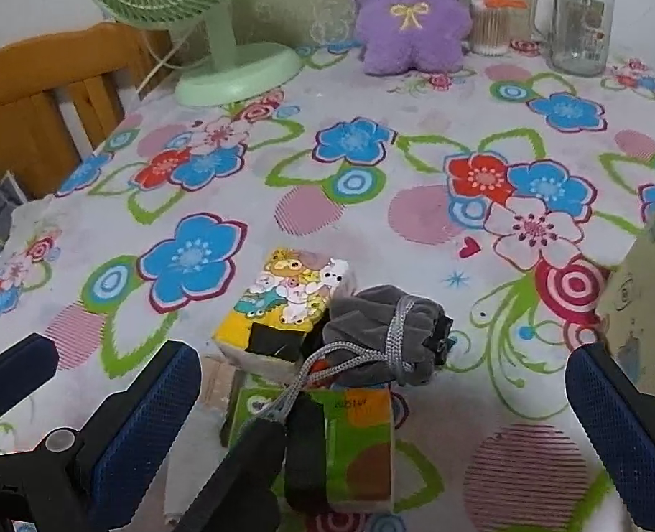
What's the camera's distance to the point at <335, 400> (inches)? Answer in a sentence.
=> In camera coordinates, the point at <335, 400> has a depth of 7.8 in.
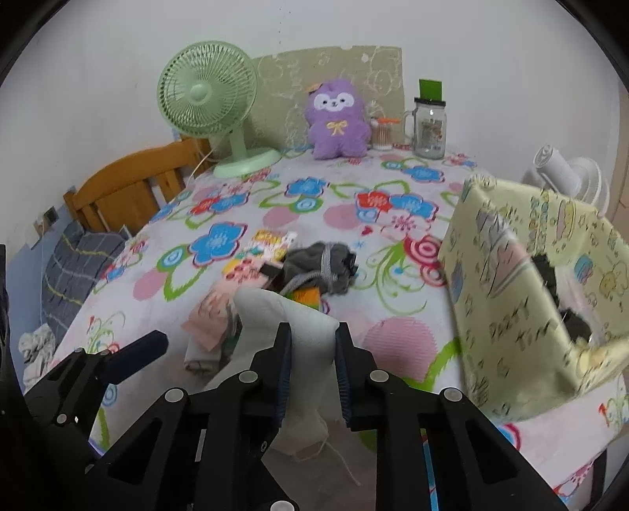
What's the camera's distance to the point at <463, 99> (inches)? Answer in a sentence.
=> In camera coordinates, the point at <463, 99> has a depth of 17.4 in.
